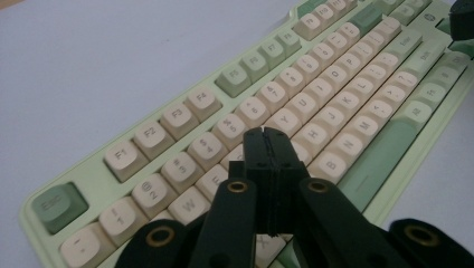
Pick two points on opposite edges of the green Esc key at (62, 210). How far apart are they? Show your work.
Physical span ≈ 1.9 cm
Edge pixels: (49, 190), (70, 221)
Apparent span = sqrt((70 - 49)^2 + (221 - 190)^2) = 37 px
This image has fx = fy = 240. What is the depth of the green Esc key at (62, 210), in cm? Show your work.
Depth = focal length * physical span / apparent span = 240 * 1.9 / 37 = 12.3 cm
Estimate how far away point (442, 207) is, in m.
0.15
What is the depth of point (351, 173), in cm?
13.7
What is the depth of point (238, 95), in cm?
16.5
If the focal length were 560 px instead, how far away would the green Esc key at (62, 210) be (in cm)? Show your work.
Depth = focal length * physical span / apparent span = 560 * 1.9 / 37 = 28.8 cm
